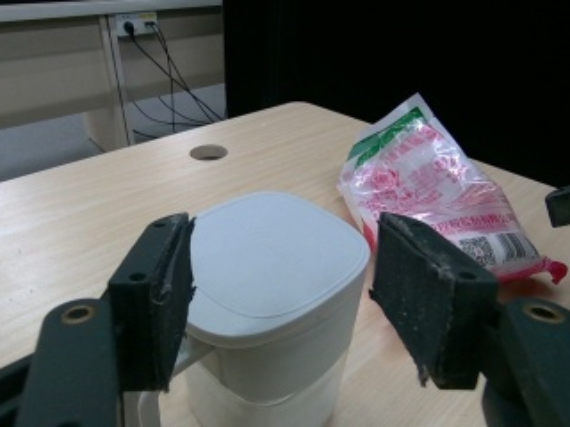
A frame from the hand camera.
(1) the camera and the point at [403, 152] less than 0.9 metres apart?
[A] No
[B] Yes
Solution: B
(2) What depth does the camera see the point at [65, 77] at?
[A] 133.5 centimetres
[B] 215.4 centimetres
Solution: A
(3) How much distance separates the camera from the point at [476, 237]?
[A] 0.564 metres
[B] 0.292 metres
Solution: B
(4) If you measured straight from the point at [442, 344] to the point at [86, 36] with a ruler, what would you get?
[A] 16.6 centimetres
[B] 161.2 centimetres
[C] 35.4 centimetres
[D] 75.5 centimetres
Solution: B
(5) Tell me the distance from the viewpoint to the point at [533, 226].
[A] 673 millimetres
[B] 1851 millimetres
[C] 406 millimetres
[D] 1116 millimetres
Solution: C
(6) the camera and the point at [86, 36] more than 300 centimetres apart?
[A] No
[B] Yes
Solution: A
